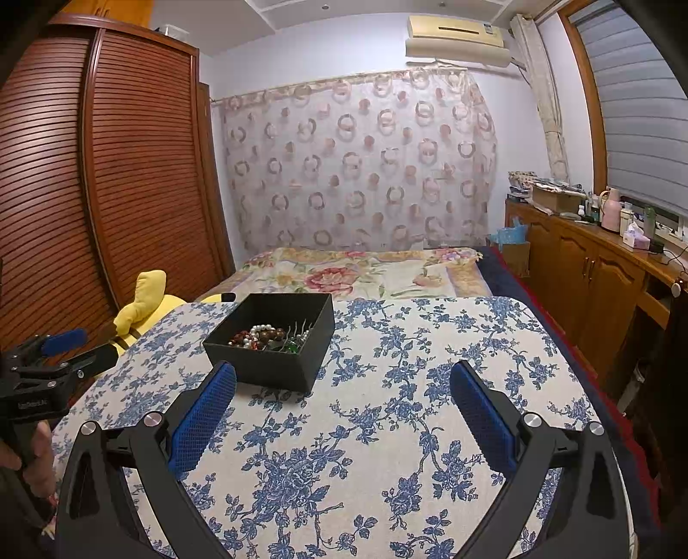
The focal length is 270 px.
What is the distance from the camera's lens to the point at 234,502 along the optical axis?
153mm

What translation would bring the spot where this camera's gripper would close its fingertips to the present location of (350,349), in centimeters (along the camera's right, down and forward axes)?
(0.9, 3.9, 20.4)

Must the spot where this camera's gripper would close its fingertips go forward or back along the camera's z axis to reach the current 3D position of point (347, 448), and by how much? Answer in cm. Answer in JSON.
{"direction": "forward", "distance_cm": 7.5}

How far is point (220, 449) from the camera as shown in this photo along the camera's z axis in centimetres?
20.3

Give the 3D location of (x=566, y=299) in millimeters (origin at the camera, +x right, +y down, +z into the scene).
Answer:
(1298, 56, 1128)

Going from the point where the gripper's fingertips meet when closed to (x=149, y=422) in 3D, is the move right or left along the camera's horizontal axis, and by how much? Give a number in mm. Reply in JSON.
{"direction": "left", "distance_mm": 59}

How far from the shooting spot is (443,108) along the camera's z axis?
1.625 m

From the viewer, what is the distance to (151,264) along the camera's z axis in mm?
897

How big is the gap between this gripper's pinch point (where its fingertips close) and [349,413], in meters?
0.140

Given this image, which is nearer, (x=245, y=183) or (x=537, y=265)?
(x=537, y=265)

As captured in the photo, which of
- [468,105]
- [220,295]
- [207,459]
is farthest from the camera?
[468,105]

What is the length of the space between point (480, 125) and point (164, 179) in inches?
86.72

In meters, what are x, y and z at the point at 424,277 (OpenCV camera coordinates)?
(0.372, -0.058, 1.171)

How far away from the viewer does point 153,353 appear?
1.157ft

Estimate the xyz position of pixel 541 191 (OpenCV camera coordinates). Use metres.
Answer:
(1.323, -0.658, 1.307)

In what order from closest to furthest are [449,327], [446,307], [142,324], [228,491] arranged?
[228,491], [449,327], [446,307], [142,324]

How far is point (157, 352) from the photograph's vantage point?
35.6 centimetres

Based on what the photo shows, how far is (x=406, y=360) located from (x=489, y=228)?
7.013 ft

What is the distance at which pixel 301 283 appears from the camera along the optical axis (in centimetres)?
125.4

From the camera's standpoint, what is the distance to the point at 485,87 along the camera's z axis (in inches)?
57.68

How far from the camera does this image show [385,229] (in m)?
2.152

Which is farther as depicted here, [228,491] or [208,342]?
[208,342]

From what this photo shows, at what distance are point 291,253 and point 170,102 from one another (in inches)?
44.32

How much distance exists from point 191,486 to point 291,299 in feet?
0.895

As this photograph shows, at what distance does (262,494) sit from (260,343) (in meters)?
0.182

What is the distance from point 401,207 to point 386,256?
0.815 meters
